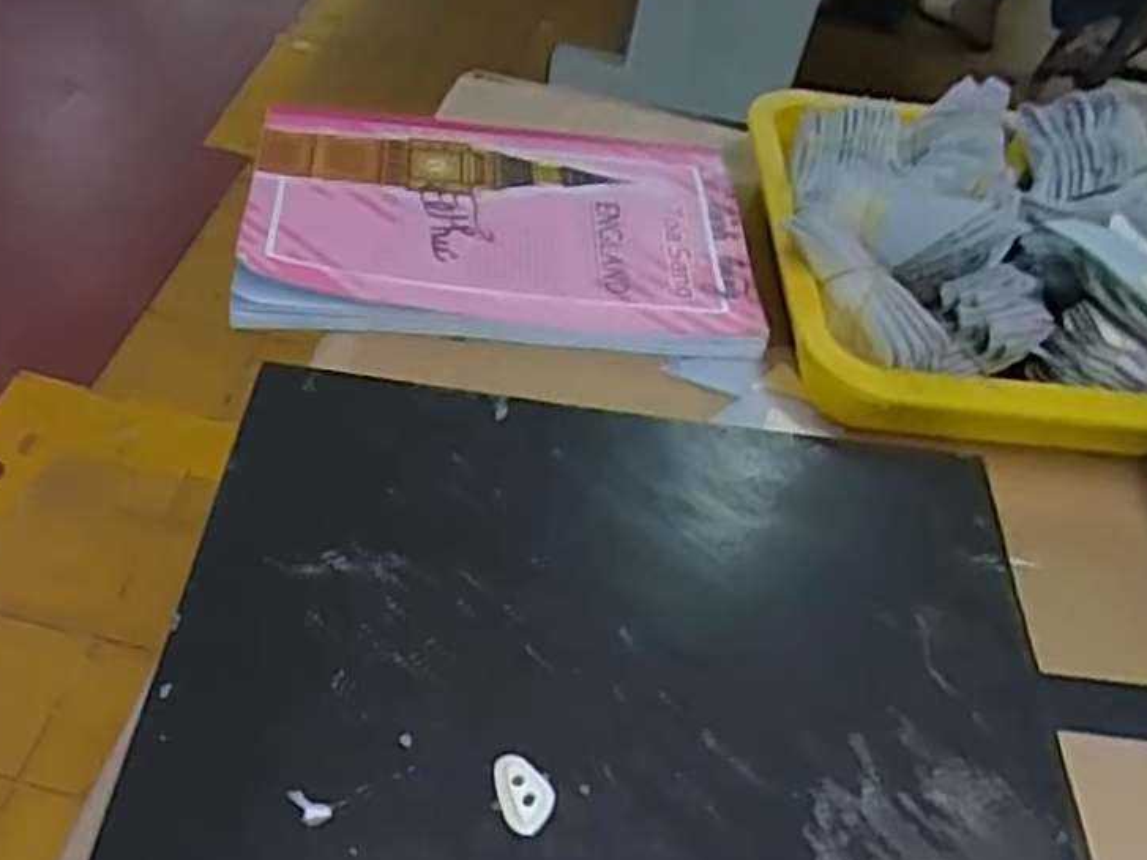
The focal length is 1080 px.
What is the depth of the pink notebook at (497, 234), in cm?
54.4
